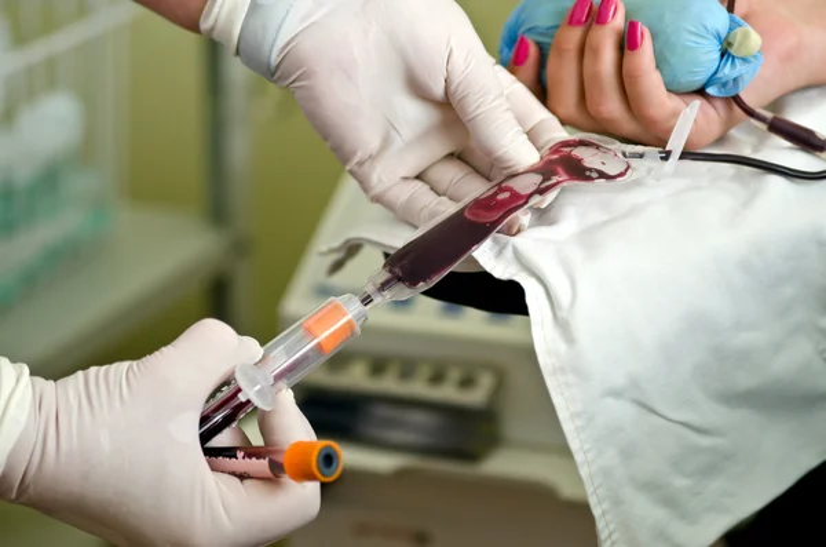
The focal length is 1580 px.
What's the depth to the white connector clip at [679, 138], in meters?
Looks like 0.639 m.
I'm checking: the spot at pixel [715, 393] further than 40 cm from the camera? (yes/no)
Yes
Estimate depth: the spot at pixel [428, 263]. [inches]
Around 23.8 in.
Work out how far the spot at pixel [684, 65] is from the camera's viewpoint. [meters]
The spot at pixel [684, 65] sits about 0.657 m away.
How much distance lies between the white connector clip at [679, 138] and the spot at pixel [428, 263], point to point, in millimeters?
Straight line: 119 mm.
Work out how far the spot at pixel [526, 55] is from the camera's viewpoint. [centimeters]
70.7 cm.
